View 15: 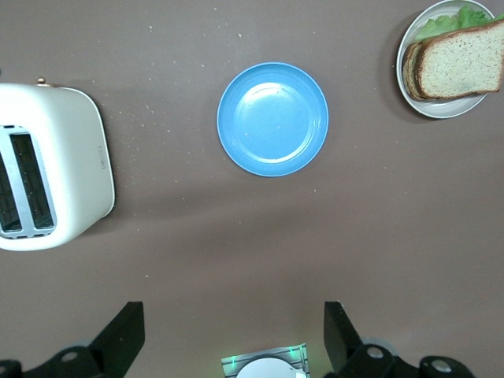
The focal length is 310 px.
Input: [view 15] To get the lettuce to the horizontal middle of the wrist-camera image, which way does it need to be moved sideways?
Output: left
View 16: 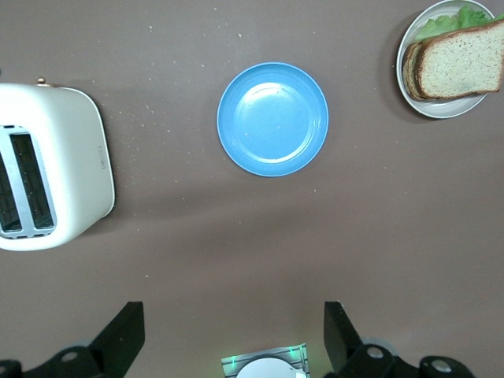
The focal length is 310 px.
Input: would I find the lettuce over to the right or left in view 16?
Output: right
